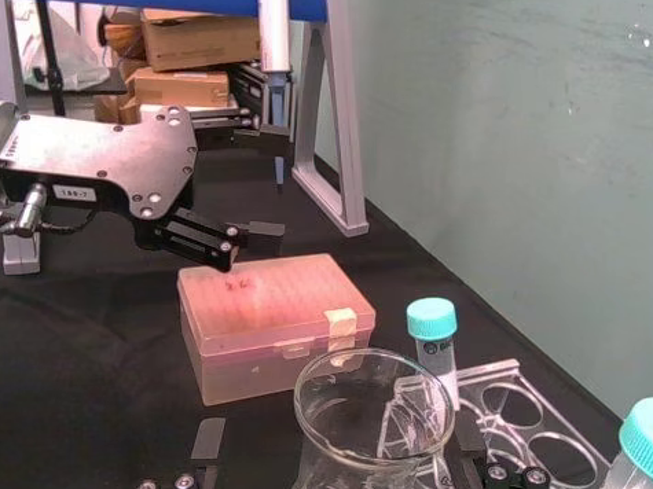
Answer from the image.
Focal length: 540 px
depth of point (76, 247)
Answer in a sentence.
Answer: The distance between the lens and point (76, 247) is 47.1 cm.
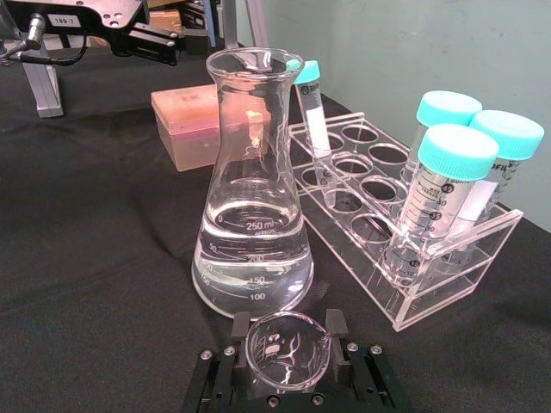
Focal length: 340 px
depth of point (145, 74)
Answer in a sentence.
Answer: The distance between the lens and point (145, 74) is 54.7 cm.
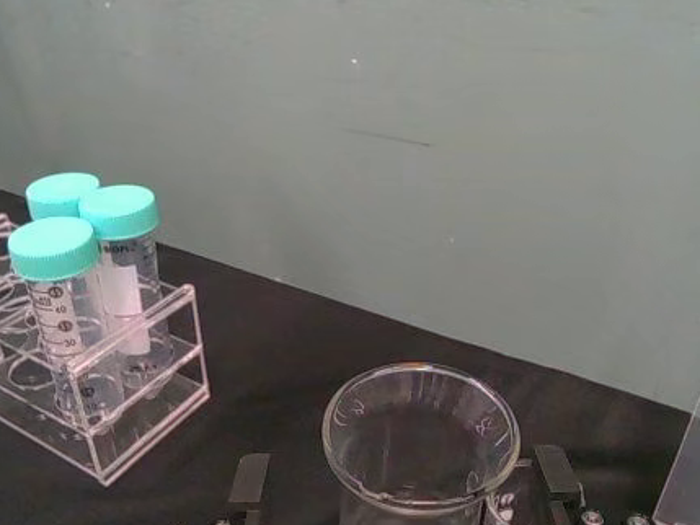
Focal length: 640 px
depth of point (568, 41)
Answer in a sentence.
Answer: The distance between the lens and point (568, 41) is 62.0 cm.
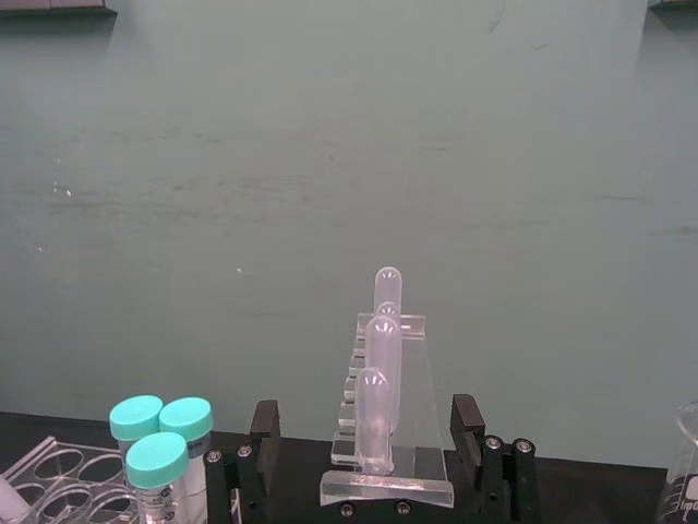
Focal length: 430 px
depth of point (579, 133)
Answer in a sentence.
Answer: The distance between the lens and point (579, 133) is 64.1 cm.
